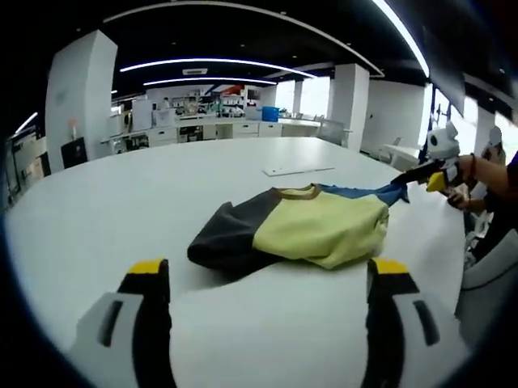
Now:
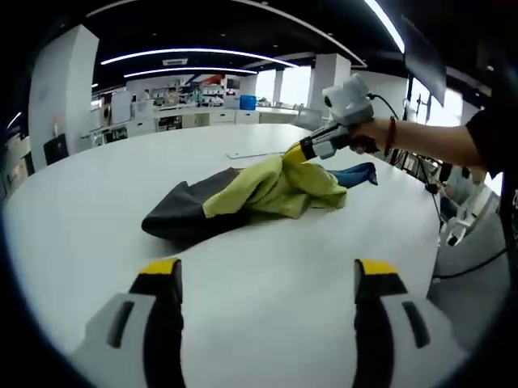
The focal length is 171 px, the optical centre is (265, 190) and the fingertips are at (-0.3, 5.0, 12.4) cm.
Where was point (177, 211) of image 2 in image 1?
[224, 237]
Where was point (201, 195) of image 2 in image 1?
[246, 218]
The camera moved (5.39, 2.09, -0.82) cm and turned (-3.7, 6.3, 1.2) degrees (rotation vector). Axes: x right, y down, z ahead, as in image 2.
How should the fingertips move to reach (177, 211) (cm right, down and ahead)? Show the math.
Same point in image 1: (224, 237)
Lens distortion: too large to triangulate
Depth ~ 23.0 cm
Right of the camera ~ -13.1 cm
Down from the camera ~ 3.2 cm
Offset = (right, down, depth) - fingertips = (-13.1, 3.2, 23.0) - (-0.3, 5.0, 12.4) = (-12.8, -1.8, 10.6) cm
Is that point where the fingertips would close? no
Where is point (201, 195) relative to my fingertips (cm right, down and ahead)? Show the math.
Same point in image 1: (246, 218)
Lens distortion: too large to triangulate
Depth ~ 31.2 cm
Right of the camera ~ -12.4 cm
Down from the camera ~ 1.0 cm
Offset = (right, down, depth) - fingertips = (-12.4, 1.0, 31.2) - (-0.3, 5.0, 12.4) = (-12.1, -4.0, 18.8) cm
Is that point where the fingertips would close? no
